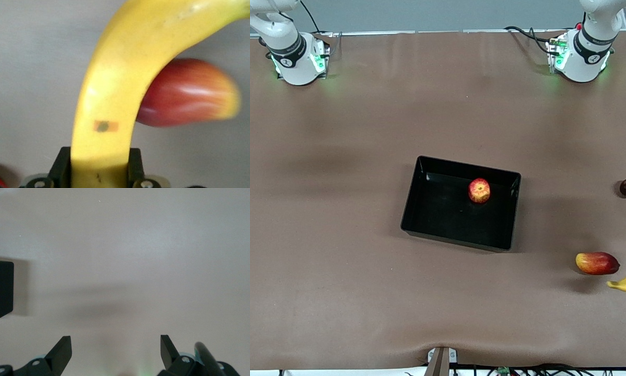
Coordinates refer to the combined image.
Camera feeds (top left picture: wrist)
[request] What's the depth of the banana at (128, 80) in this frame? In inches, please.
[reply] 5.0 in.
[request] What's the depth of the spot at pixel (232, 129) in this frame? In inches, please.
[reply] 11.9 in.
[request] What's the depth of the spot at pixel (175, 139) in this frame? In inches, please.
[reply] 12.2 in.
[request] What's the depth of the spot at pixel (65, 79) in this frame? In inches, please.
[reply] 11.9 in.
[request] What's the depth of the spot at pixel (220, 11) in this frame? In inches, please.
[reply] 4.8 in.
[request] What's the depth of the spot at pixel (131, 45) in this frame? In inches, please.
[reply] 4.8 in.
